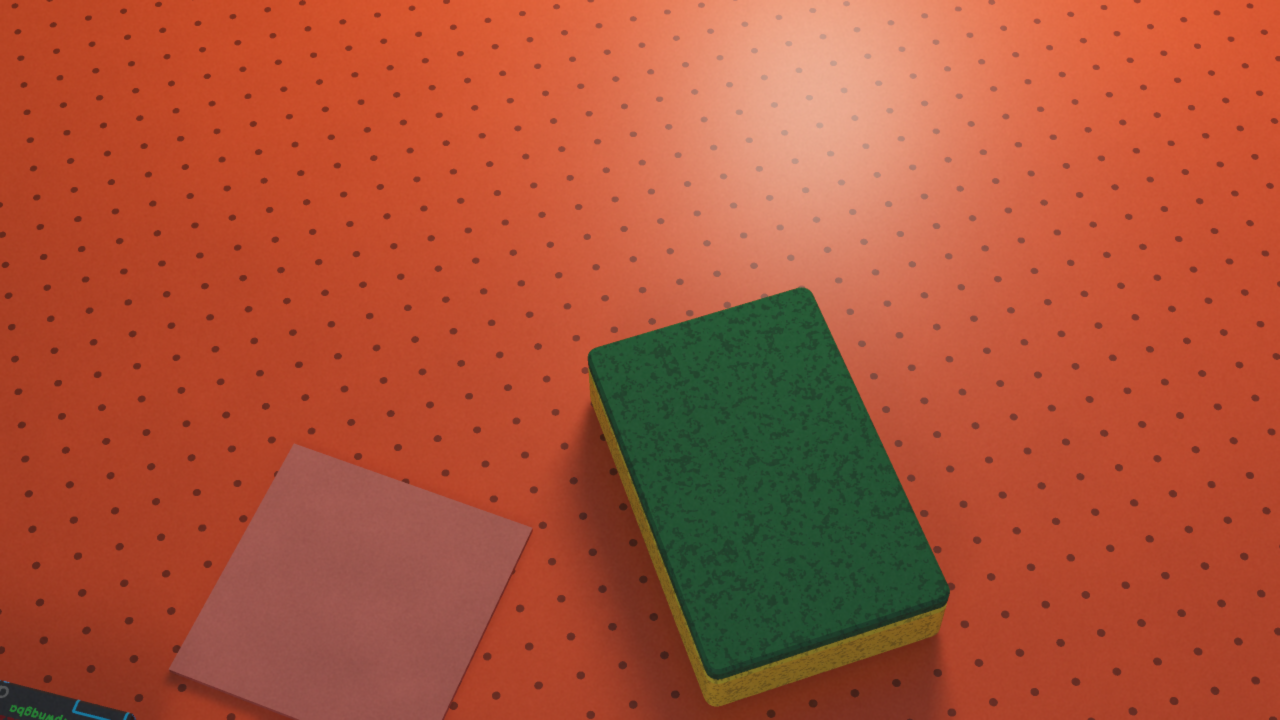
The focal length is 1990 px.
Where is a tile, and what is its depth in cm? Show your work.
Position in the image: (352, 597)
Edges: (232, 554), (476, 648)
Size in the image = sqrt((476 - 232)**2 + (648 - 554)**2) = 261 px
Real size ~ 7.9 cm
Depth = focal length * real size / size in the image = 1990 * 7.9 / 261 = 60.2 cm
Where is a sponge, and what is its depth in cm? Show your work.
Position in the image: (764, 496)
Edges: (702, 316), (835, 667)
Size in the image = sqrt((835 - 702)**2 + (667 - 316)**2) = 375 px
Real size ~ 11.2 cm
Depth = focal length * real size / size in the image = 1990 * 11.2 / 375 = 59.4 cm
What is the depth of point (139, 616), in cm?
57.9
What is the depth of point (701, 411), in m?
0.582
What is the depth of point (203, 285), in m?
0.640
